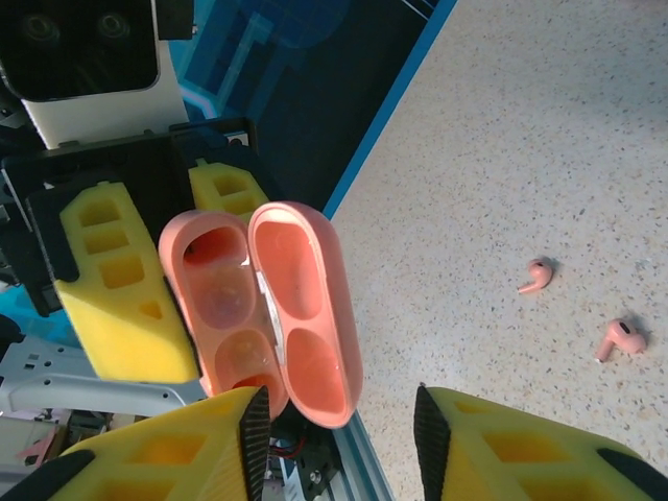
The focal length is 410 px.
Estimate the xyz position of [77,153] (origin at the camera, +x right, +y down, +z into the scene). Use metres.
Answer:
(-0.085, -0.033, 0.134)

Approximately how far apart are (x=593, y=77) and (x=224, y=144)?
350 mm

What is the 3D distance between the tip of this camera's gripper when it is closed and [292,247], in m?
0.039

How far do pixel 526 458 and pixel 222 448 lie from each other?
0.166 ft

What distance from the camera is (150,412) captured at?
1.412 ft

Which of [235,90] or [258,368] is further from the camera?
[235,90]

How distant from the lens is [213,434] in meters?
0.068

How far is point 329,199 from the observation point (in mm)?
764

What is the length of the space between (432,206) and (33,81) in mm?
412

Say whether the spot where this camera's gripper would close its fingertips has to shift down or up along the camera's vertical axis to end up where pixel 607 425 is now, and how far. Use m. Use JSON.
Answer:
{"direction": "down", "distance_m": 0.072}

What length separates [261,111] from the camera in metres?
0.663

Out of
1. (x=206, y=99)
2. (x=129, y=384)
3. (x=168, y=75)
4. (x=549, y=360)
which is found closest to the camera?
(x=168, y=75)

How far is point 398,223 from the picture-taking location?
1.721ft

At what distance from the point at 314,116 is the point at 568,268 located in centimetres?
49.9

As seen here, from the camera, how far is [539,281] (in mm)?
318

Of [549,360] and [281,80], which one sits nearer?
[549,360]

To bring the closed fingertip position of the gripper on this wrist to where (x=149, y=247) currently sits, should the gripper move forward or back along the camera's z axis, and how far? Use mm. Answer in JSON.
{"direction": "forward", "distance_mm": 18}

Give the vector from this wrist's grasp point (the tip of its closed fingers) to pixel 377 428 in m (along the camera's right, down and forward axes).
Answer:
(0.042, 0.147, 0.331)

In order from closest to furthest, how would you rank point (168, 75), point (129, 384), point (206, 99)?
point (168, 75) → point (129, 384) → point (206, 99)

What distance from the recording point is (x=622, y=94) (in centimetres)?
32.1

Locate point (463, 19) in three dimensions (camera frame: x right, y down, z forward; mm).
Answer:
(178, -326, 561)

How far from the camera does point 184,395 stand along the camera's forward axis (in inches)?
17.16

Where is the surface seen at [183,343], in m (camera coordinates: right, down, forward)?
(-0.037, 0.022, 0.100)

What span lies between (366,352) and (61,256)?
0.413 metres

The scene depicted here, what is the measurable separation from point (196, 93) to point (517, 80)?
17.92 inches

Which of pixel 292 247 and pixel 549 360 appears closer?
pixel 292 247

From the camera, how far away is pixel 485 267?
37.8cm
